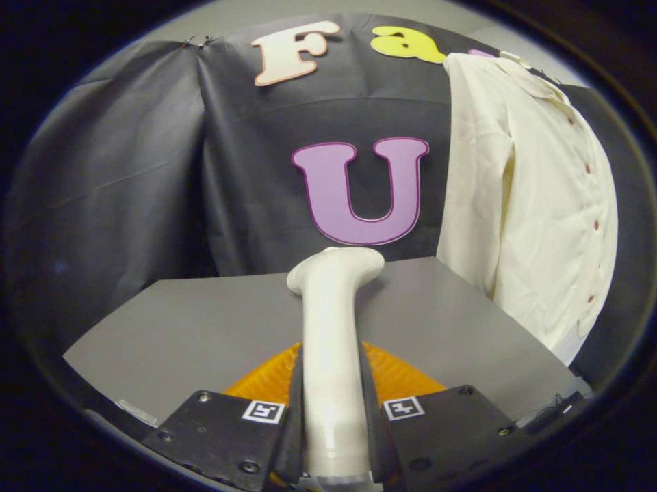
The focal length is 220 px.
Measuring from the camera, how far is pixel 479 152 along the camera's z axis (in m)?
0.169

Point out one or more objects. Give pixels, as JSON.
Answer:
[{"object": "black cloth wall", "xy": [118, 170]}, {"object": "grey table", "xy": [202, 329]}, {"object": "cream button-up shirt", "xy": [530, 204]}, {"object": "white garment steamer", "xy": [332, 321]}]

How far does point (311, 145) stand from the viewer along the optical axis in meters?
0.477

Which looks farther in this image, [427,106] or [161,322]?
[427,106]

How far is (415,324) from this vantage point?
0.182 m

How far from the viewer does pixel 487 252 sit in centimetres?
19.7

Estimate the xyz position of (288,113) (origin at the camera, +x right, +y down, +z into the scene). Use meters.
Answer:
(-0.099, -0.367, 0.446)

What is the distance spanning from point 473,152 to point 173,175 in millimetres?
512

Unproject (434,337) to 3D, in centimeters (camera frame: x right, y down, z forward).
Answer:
(8.9, 8.8, 15.8)

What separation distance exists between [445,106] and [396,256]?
474 mm

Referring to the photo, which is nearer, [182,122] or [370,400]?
[370,400]

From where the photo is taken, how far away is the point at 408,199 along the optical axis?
0.485 m

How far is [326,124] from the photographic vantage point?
1.481 ft

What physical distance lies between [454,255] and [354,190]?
1.031 feet

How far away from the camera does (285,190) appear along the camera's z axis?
0.531m

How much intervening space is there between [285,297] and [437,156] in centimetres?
47.2

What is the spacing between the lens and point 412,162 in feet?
1.450

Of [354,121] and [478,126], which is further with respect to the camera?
[354,121]
